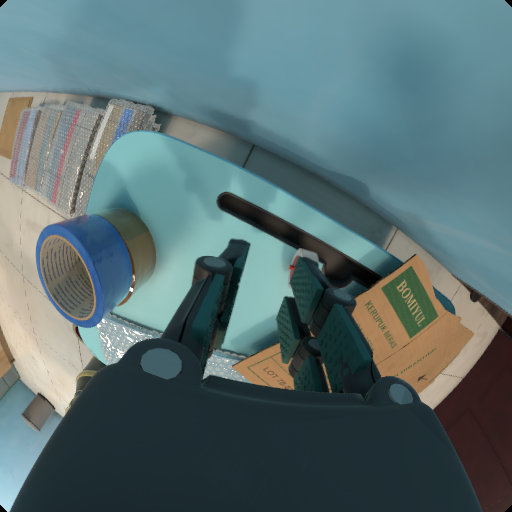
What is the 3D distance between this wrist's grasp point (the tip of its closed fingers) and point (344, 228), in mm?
128

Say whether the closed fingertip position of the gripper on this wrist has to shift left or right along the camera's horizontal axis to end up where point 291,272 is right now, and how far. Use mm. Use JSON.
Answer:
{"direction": "right", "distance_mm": 30}

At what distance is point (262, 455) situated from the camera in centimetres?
2.1

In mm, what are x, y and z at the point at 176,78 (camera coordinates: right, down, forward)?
(-84, -187, 161)

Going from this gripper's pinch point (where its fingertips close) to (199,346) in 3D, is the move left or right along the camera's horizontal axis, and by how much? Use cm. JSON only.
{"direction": "left", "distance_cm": 1.9}

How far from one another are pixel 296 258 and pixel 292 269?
0.012 meters

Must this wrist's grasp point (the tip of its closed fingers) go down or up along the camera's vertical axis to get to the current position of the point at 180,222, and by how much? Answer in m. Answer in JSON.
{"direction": "up", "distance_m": 0.059}

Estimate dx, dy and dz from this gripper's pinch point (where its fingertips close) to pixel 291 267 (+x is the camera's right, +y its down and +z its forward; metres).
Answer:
(0.028, -0.013, 0.072)

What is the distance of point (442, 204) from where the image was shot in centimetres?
14.7

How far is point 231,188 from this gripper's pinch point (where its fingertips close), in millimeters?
117

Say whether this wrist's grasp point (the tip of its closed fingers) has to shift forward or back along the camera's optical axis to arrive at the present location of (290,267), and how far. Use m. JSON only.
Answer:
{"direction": "forward", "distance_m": 0.072}

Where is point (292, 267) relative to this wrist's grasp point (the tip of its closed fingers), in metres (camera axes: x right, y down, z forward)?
(0.029, -0.013, 0.072)

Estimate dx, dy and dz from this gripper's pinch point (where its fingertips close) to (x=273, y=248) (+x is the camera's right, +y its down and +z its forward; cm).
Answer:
(1.3, -3.2, 8.9)

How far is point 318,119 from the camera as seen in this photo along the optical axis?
0.492ft

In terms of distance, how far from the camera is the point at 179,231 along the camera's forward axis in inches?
8.38

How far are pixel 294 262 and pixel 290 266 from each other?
0.033 ft

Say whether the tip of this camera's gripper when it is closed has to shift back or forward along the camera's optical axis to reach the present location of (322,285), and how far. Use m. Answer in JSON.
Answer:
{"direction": "back", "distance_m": 0.025}

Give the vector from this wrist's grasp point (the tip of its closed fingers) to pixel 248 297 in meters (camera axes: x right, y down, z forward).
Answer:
(-0.013, 0.022, 0.108)

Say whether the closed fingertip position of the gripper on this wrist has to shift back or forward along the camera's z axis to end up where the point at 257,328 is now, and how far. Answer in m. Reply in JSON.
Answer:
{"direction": "forward", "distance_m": 0.122}
